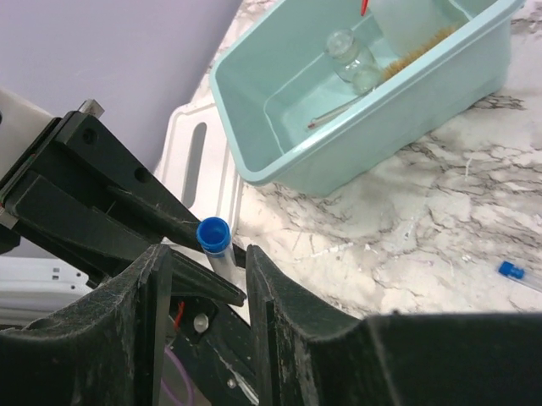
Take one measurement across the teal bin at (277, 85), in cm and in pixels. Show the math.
Actual size ≈ 29.3 cm
Edges: (215, 98), (479, 98)
Apparent size = 479 - 215 = 264 px
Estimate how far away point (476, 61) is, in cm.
32.4
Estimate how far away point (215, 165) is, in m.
0.635
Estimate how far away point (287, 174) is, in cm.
39.3
